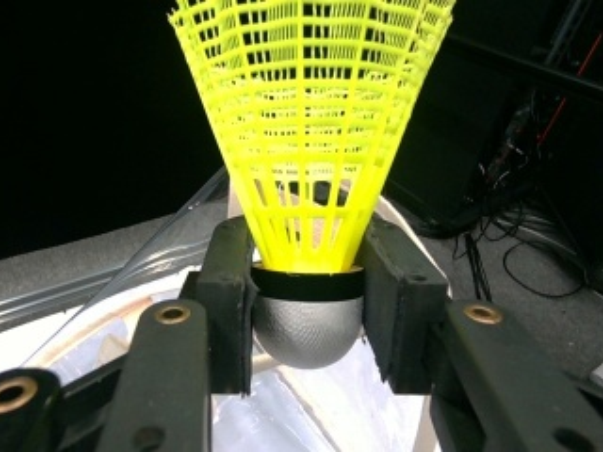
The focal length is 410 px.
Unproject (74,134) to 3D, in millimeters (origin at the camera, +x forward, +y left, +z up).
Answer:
(1038, 602, 242)

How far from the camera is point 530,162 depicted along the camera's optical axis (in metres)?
1.763

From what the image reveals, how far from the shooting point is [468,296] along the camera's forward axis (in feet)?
4.605

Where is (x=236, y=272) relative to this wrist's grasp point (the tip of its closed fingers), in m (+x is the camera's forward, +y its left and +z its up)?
(-0.035, 0.013, -0.002)

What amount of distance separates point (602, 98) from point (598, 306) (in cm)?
91.5

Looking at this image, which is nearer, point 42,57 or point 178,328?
point 178,328

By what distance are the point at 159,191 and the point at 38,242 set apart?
386 millimetres

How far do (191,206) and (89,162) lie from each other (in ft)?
3.252

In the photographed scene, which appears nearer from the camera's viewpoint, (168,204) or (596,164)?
(168,204)

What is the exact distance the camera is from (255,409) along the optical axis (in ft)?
1.086

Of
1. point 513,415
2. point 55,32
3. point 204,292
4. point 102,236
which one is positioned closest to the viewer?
point 513,415

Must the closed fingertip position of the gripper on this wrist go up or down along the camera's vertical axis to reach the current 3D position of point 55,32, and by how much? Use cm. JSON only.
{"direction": "up", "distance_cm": 44.3}

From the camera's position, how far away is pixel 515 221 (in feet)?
5.837

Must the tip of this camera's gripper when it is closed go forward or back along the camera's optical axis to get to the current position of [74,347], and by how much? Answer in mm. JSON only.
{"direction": "forward", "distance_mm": 160}

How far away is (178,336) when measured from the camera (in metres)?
0.063

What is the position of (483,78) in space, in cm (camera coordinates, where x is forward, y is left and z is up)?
(137.3, -58.8, 48.2)

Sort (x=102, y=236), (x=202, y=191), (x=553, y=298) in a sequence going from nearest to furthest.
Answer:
1. (x=202, y=191)
2. (x=102, y=236)
3. (x=553, y=298)

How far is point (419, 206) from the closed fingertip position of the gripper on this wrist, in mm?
1664

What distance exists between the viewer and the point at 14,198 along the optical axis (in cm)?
104.6

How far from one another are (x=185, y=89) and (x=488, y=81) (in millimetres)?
963

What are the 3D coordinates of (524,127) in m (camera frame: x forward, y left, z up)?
(1.643, -0.858, 0.383)

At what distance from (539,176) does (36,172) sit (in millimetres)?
1882

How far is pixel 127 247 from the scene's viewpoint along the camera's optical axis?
4.171 ft

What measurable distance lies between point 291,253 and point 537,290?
5.289 ft

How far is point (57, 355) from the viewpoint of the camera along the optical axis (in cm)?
27.1

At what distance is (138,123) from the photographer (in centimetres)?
112.3
